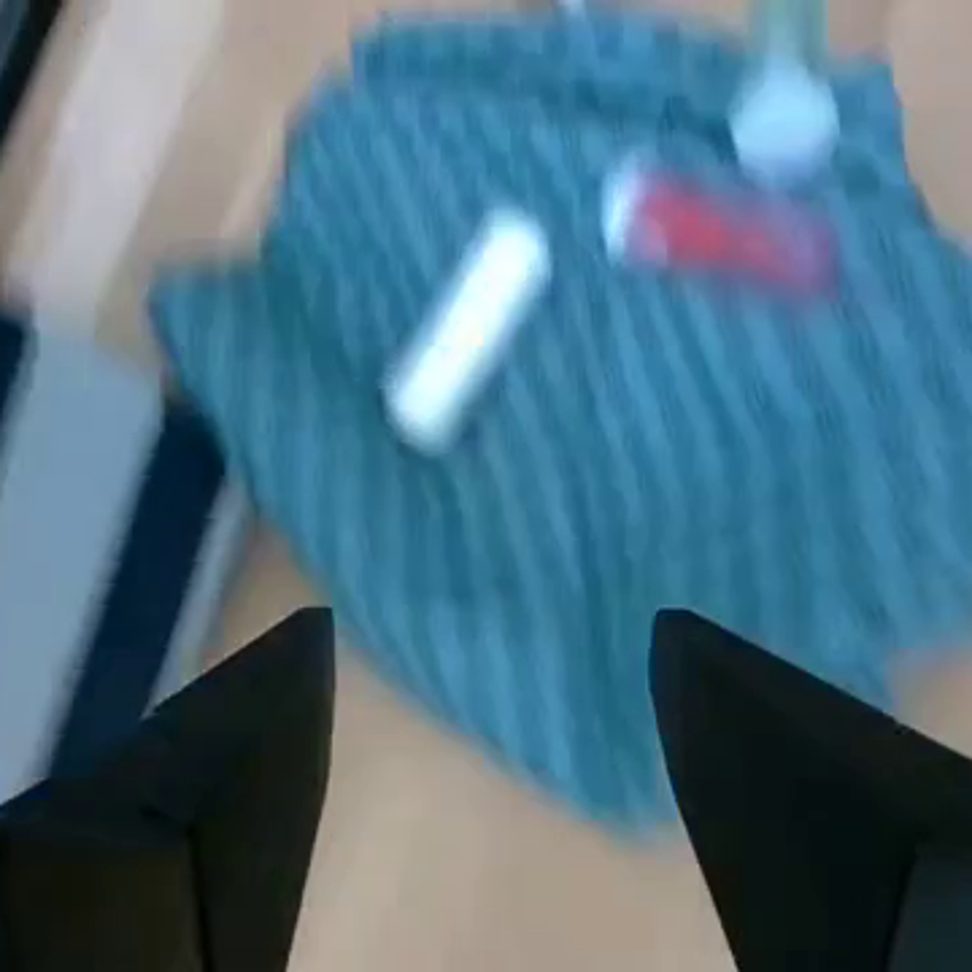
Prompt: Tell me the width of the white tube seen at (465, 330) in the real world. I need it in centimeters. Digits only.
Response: 3.1

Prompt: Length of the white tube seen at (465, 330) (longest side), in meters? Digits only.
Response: 0.089

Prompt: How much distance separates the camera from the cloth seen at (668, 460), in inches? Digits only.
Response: 11.6

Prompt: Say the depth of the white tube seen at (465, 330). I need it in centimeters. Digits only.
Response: 30.6

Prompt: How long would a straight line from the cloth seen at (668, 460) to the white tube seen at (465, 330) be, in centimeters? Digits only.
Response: 8.2

